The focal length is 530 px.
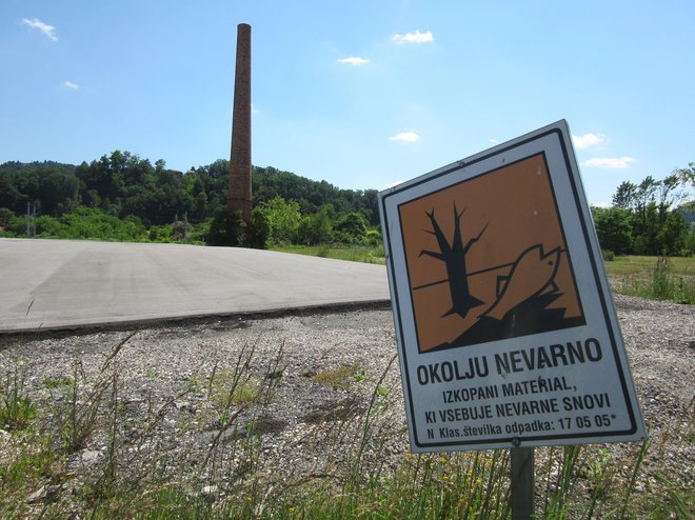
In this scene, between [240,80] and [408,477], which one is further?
[240,80]

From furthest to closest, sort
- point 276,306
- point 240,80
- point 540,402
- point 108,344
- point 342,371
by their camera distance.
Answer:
1. point 240,80
2. point 276,306
3. point 108,344
4. point 342,371
5. point 540,402

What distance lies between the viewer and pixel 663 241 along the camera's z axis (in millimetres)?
45906

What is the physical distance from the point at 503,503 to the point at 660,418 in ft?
8.58

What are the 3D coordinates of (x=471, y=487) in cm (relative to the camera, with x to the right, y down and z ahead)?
(47, 87, 202)

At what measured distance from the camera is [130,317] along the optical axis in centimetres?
745

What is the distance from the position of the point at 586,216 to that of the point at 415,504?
1370 mm

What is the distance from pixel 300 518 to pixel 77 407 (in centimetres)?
255

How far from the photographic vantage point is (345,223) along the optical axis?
2815 inches

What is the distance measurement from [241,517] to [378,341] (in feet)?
15.4

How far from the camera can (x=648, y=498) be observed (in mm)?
2059

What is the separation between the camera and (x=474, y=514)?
1956 mm

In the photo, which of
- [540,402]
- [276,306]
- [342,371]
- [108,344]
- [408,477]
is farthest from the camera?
[276,306]

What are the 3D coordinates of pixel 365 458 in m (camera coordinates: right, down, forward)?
(0.11, 1.13, 3.03)

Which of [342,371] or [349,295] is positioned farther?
[349,295]

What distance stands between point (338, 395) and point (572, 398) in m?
3.45

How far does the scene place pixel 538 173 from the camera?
4.37 ft

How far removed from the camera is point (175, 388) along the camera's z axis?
4.59 m

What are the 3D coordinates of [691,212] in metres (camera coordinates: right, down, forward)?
(22.00, -3.07, 33.94)

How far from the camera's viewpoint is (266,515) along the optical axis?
2.04 m

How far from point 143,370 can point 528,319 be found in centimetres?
467

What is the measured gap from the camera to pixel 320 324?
771 centimetres

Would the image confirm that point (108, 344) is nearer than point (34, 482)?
No
